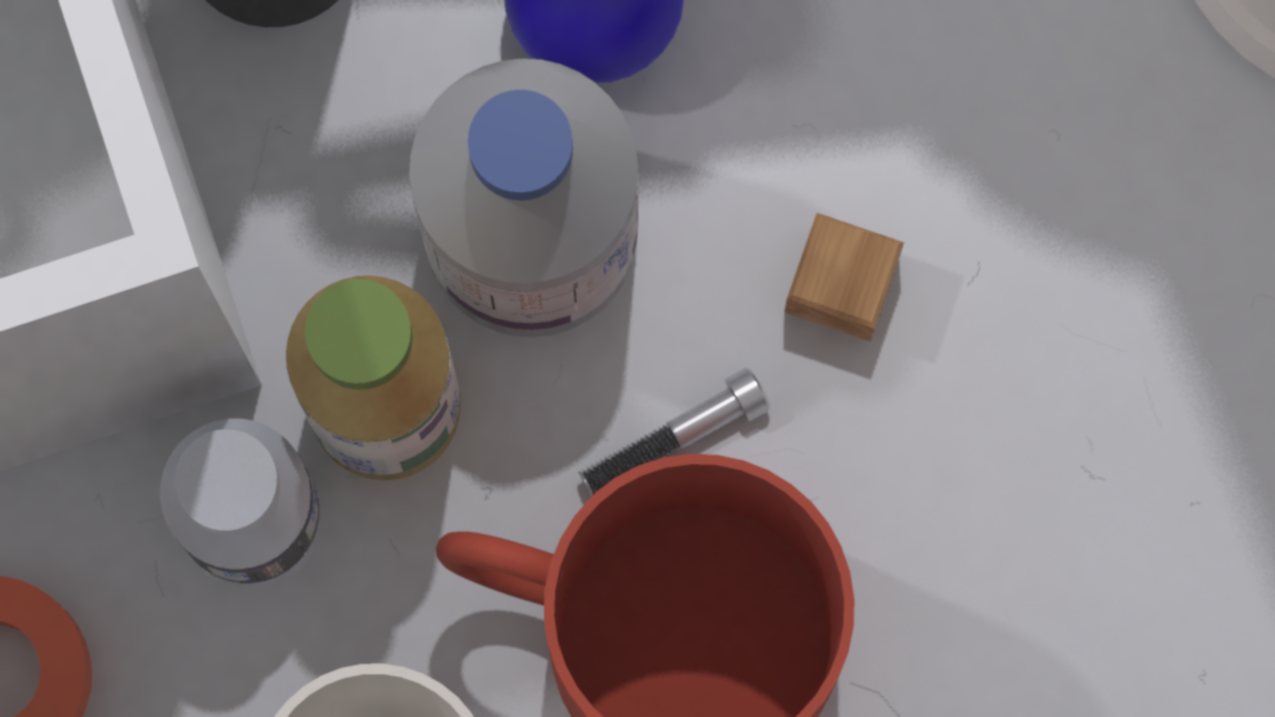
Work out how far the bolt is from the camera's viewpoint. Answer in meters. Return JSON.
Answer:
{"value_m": 1.5}
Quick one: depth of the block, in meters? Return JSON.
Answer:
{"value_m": 1.5}
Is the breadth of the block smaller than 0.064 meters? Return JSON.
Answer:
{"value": true}
